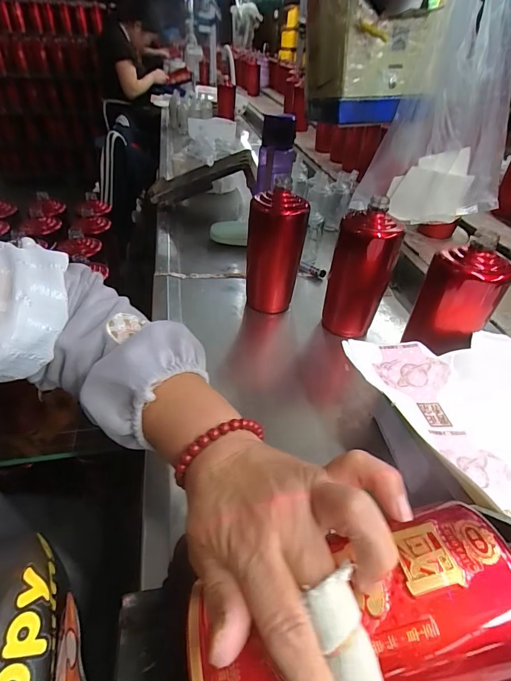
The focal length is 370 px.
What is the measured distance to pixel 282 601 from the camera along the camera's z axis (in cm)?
15.5

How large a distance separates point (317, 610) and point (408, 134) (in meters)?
0.56

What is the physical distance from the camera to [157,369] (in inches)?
10.21

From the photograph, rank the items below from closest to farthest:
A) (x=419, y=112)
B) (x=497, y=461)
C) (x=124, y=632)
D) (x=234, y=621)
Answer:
(x=234, y=621) < (x=124, y=632) < (x=497, y=461) < (x=419, y=112)

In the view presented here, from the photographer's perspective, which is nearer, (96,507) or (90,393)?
(90,393)

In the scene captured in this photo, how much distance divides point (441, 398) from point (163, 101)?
7.980 ft

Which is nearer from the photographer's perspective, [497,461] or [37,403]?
[497,461]

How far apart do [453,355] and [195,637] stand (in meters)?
0.37

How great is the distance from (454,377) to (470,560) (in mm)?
259

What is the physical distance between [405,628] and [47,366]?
0.934ft

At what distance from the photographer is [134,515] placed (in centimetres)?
48.1

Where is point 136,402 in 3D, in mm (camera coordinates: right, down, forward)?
(-80, 41, 250)

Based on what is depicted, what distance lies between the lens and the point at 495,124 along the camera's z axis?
508 mm

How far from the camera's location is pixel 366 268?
1.644ft

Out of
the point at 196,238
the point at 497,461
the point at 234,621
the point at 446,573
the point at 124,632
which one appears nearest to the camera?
the point at 234,621

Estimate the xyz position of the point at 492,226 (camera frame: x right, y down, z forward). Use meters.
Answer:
(0.525, -0.254, 0.826)

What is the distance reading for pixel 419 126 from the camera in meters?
0.50

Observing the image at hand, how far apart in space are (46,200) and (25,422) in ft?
1.91

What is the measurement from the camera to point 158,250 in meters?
0.76

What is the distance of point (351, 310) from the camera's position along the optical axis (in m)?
0.54

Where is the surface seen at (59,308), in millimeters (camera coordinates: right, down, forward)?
(-144, -24, 273)

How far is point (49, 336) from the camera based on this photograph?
27.1cm

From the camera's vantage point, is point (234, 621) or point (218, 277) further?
point (218, 277)
